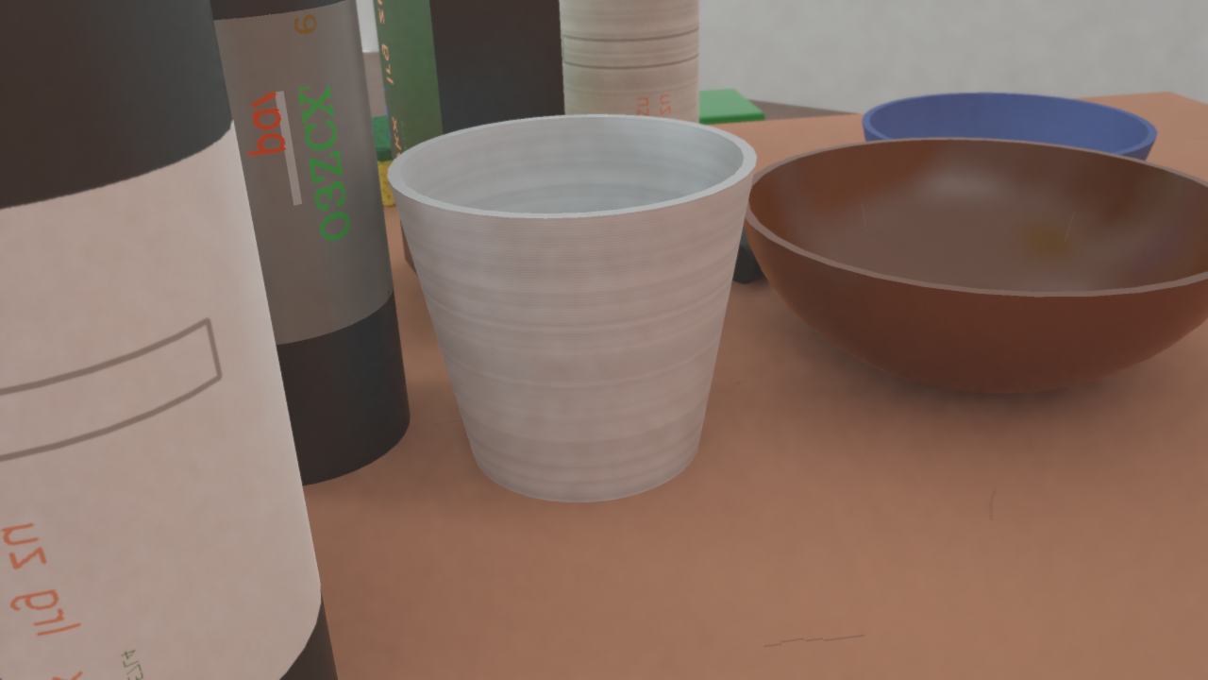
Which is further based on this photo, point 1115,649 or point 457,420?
point 457,420

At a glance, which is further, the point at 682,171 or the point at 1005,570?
the point at 682,171

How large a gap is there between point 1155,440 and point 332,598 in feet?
0.687

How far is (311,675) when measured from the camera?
15.9 cm

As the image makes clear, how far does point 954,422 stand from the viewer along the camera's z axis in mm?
286

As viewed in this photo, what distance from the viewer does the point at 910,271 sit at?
0.363 m

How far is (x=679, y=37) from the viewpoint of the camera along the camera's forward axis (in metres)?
0.489

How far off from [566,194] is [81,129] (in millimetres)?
192

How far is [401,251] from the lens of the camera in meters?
0.421

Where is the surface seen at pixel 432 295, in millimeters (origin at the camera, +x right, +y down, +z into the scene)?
(-40, -10, 244)

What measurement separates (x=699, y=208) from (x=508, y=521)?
88mm

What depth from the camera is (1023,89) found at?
304.0 cm

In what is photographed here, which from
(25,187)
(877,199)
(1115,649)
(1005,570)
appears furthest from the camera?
(877,199)

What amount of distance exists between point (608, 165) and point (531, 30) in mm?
53

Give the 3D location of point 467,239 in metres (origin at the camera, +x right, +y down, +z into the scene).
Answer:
(-0.029, -0.021, 0.222)

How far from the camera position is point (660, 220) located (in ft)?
0.715

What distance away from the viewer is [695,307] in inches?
9.37

